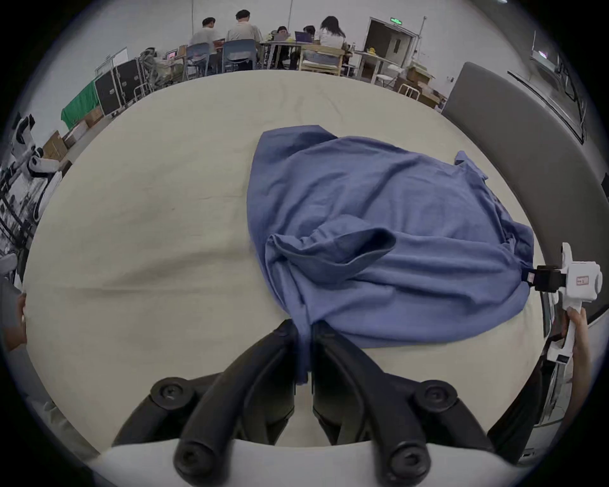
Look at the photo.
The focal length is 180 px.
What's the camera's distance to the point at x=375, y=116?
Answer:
Roughly 37.8 centimetres
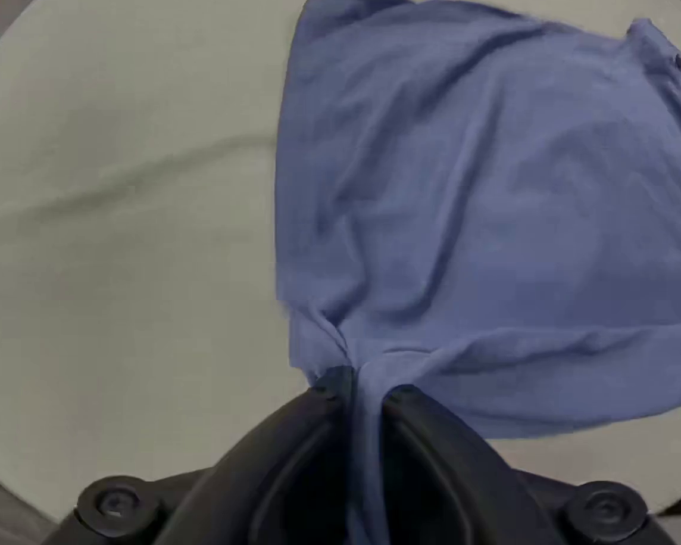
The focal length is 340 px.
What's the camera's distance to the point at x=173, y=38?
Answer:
Roughly 31.2 centimetres
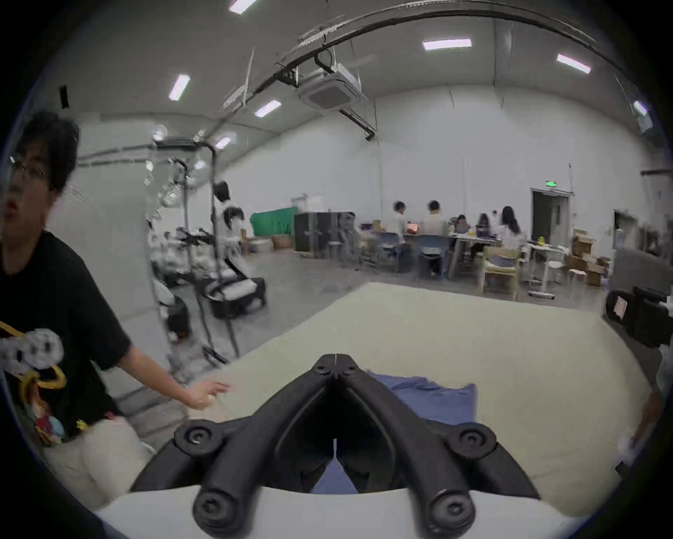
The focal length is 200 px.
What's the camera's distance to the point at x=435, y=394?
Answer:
Roughly 48.5 centimetres
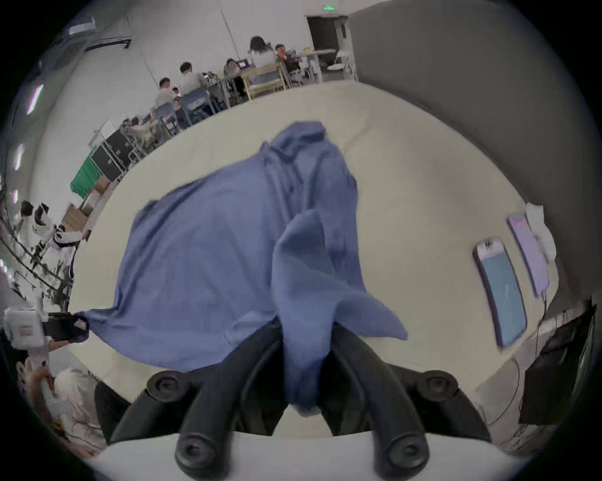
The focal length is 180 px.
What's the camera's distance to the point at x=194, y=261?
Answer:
Roughly 29.0 centimetres
